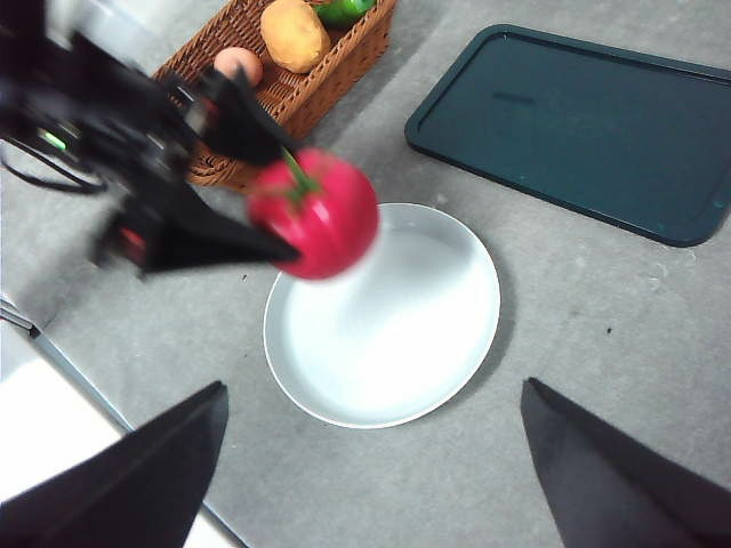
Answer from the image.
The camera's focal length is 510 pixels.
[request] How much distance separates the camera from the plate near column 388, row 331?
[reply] The depth is 0.389m.
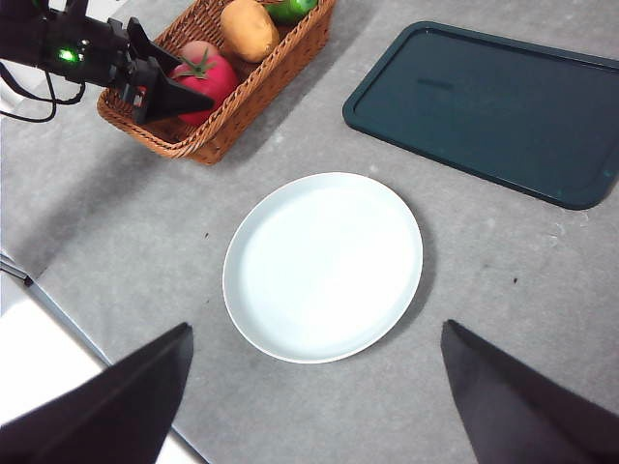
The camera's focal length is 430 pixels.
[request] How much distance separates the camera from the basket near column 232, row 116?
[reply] The depth is 0.475m.
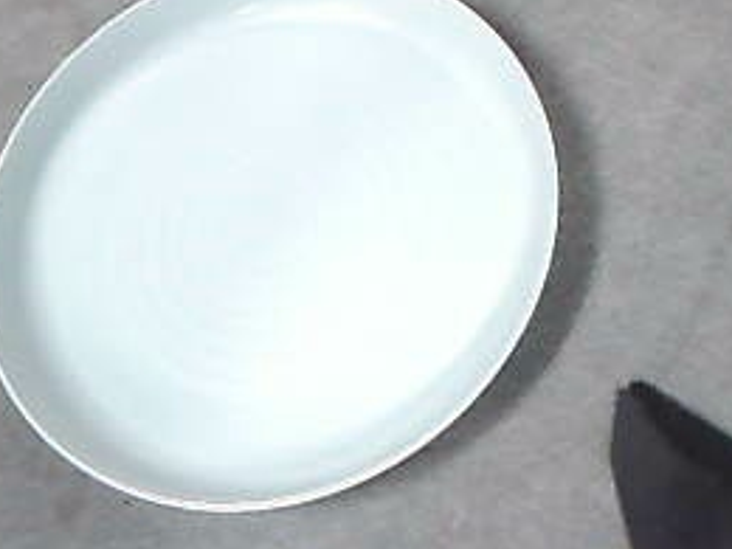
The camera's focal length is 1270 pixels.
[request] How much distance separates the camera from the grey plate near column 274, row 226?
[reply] The depth is 0.398m.
